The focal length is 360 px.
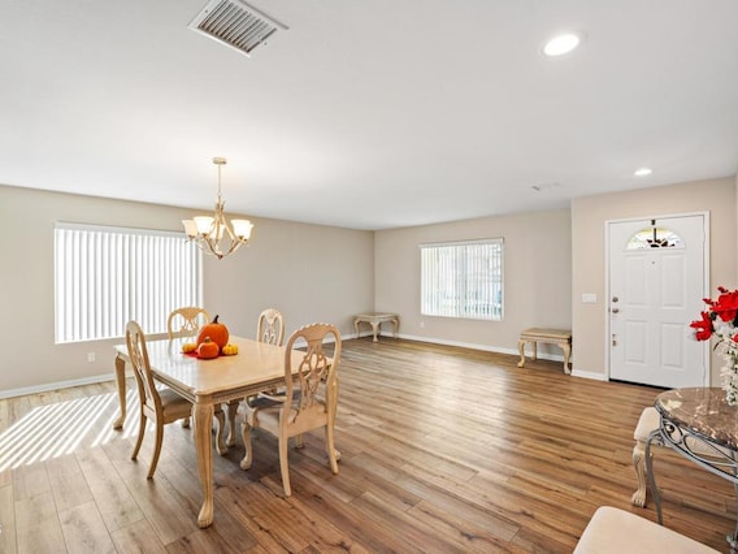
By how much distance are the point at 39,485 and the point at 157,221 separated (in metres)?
3.74

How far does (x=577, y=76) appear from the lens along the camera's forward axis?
200 centimetres

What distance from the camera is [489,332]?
6.76 meters

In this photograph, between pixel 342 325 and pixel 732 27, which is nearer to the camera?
pixel 732 27

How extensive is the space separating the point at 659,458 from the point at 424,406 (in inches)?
76.9

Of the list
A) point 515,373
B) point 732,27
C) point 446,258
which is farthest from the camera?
point 446,258

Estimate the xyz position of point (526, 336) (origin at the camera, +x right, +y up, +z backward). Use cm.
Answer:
(244, -92, -569)

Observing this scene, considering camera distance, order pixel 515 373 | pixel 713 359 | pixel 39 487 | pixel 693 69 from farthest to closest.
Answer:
pixel 515 373 → pixel 713 359 → pixel 39 487 → pixel 693 69

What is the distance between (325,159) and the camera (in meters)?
3.33

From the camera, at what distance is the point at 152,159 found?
329 cm

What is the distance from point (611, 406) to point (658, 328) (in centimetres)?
132

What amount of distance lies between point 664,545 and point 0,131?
14.4ft

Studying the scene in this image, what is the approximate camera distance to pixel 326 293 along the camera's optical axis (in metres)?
7.65

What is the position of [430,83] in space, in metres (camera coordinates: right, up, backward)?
(0.35, 1.09, -2.06)

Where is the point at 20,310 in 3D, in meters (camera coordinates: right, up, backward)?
(-4.10, -0.39, -4.20)

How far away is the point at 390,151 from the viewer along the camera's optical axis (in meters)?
3.15

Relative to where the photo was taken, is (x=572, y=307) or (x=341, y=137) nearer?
(x=341, y=137)

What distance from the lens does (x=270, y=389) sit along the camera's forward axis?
100 inches

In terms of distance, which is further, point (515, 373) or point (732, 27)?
point (515, 373)

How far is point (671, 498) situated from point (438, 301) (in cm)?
537

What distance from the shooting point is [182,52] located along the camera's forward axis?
1734mm

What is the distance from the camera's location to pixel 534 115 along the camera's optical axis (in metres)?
2.47

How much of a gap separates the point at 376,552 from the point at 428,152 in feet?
9.40
